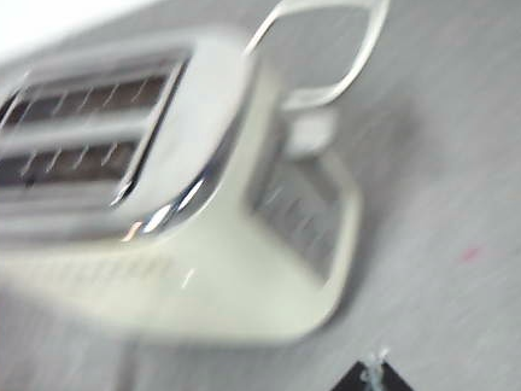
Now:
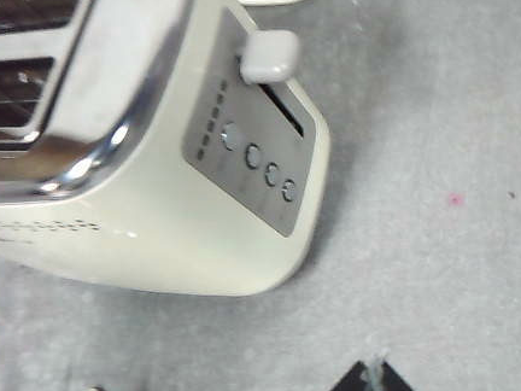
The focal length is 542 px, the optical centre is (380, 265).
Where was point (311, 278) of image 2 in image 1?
[343, 326]
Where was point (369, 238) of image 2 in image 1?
[395, 290]
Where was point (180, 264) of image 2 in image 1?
[232, 307]
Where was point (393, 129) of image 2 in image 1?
[414, 197]
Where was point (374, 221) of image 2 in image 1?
[399, 275]
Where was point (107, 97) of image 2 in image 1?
[189, 159]
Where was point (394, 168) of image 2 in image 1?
[416, 229]
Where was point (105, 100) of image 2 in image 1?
[187, 162]
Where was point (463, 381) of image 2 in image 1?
out of view
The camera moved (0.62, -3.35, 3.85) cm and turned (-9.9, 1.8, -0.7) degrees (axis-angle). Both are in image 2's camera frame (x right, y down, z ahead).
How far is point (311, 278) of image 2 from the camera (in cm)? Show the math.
Same point in image 1: (343, 326)
Lens distortion: small
Corrected for the turn = (343, 326) rotated by (9.9, -1.8, 0.7) degrees = (326, 232)
Disparity in y = 232 - 278 = -46 px
Pixels from centre = 232 - 265 = -33 px
Depth = (focal length × move down - pixels from centre × move ahead) / disparity = (542 × (-3.35) - (-33) × 3.85) / (-46) = (-1815.7 - (-127.05)) / (-46) = -1688.65 / (-46) = 36.7 cm
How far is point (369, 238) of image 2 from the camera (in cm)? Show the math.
Same point in image 1: (395, 290)
Lens distortion: small
Corrected for the turn = (395, 290) rotated by (9.9, -1.8, 0.7) degrees = (378, 196)
Disparity in y = 196 - 238 = -42 px
Pixels from centre = 196 - 265 = -69 px
Depth = (focal length × move down - pixels from centre × move ahead) / disparity = (542 × (-3.35) - (-69) × 3.85) / (-42) = (-1815.7 - (-265.65)) / (-42) = -1550.05 / (-42) = 36.9 cm
